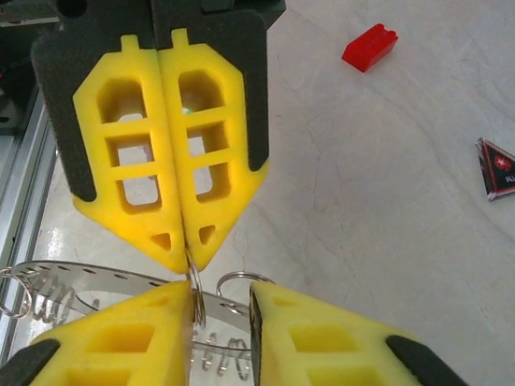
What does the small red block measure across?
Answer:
35 mm
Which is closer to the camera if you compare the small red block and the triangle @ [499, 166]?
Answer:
the triangle
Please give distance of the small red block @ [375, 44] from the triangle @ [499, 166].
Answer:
176 mm
